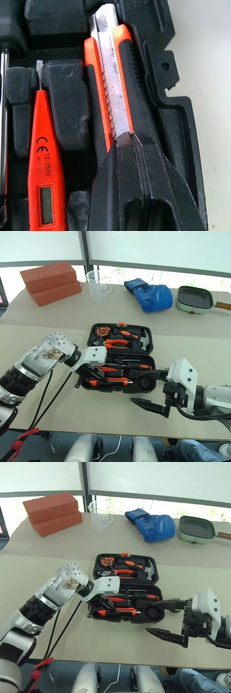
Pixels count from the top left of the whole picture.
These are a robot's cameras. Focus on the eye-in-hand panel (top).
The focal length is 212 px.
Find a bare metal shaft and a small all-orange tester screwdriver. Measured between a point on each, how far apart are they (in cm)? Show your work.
Bare metal shaft: pixel (2, 154), depth ≈ 10.4 cm
Small all-orange tester screwdriver: pixel (44, 175), depth ≈ 10.2 cm
Gap in the image plane ≈ 2.4 cm
Depth gap = 10.4 − 10.2 = 0.2 cm
Straight-line distance = √(gap in the image plane² + depth gap²) = √(2.4² + 0.2²) = 2.4 cm
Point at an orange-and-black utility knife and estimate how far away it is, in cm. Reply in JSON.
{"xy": [112, 90], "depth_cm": 11.8}
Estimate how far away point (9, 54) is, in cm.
12.0
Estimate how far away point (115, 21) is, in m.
0.126
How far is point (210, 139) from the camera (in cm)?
13.5
